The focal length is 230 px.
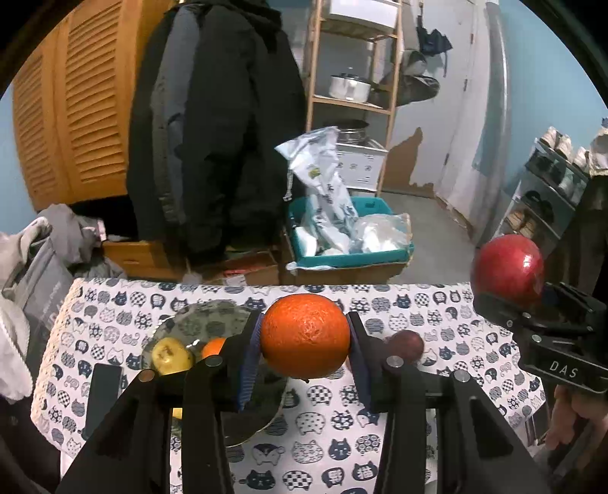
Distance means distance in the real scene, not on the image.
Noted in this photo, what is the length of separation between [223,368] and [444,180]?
213.2cm

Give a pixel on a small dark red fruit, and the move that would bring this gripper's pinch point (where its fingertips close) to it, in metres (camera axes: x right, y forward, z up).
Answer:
[407, 343], offset (0.173, 0.208, -0.109)

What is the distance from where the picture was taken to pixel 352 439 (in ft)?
0.85

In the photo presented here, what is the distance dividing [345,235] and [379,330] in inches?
12.41

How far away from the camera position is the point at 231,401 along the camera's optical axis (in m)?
0.06

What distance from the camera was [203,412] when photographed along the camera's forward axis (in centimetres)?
5.0

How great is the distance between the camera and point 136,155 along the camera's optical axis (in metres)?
0.46

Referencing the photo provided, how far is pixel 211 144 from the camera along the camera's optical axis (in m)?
0.45

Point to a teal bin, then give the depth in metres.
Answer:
(353, 258), 0.596 metres

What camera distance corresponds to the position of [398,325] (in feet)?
1.40

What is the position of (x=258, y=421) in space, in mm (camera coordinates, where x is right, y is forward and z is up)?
(-63, 272, -239)

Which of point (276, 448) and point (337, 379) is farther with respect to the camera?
point (337, 379)

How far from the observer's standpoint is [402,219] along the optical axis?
23.27 inches

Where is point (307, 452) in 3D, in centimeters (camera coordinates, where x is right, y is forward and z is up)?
(0.8, 23.3, -26.4)

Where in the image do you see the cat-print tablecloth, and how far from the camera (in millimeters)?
(437, 323), 436 millimeters

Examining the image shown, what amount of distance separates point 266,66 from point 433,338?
2.449 ft

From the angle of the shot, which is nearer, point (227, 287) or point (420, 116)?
point (227, 287)

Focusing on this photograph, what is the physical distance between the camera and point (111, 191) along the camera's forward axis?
56.3 centimetres

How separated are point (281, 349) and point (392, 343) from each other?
318 mm

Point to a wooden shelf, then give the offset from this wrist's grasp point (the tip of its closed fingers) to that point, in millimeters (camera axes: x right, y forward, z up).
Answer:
(357,102), offset (185, 514, 550)
